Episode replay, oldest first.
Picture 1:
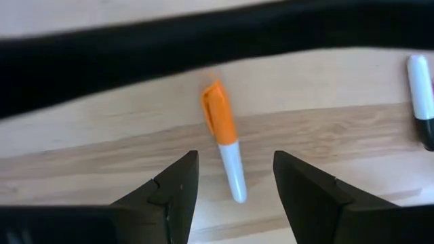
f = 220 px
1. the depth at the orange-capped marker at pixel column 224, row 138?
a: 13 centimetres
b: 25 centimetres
a
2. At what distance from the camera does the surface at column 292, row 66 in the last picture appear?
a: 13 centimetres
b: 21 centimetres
a
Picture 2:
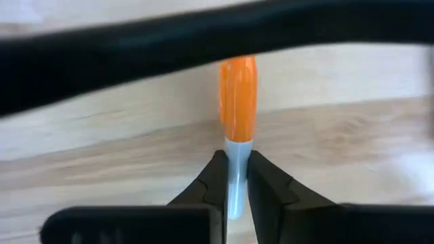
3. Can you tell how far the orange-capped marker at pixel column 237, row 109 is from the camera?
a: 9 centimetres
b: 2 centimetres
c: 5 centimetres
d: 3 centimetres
a
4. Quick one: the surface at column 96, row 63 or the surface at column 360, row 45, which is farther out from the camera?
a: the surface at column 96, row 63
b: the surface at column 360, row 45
b
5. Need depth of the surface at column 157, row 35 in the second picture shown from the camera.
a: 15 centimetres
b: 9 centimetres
b
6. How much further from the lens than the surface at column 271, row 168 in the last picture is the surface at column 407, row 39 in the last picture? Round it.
3 centimetres
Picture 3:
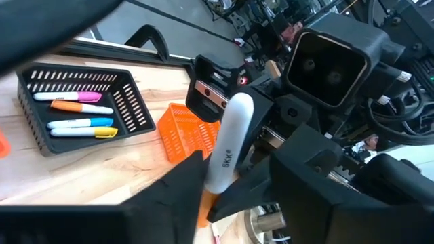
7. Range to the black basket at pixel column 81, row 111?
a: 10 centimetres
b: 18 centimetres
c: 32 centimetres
c
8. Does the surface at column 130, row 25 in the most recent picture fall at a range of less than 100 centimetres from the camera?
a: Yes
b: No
b
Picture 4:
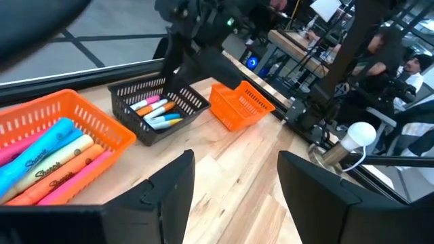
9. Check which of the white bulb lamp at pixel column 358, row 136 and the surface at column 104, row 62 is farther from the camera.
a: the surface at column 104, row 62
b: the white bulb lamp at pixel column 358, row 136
a
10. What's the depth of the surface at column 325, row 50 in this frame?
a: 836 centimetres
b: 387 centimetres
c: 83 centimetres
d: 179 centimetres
d
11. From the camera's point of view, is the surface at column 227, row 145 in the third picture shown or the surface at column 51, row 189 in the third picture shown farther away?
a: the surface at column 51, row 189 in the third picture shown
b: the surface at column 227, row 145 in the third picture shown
a
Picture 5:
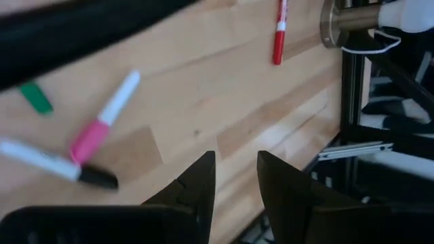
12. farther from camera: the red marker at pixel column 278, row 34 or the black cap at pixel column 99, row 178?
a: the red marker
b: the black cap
a
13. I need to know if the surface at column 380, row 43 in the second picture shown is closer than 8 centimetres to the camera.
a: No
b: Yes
a
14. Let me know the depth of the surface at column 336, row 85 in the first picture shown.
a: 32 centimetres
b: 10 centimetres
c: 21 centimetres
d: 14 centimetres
d
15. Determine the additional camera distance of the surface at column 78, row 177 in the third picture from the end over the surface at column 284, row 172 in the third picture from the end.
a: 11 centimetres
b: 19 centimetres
b
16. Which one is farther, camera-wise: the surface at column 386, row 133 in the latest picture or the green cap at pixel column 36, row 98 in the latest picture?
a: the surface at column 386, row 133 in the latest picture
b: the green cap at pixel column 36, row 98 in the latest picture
a
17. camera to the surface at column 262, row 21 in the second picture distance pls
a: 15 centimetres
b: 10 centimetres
b
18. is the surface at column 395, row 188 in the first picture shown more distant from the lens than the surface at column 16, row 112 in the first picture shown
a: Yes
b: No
a
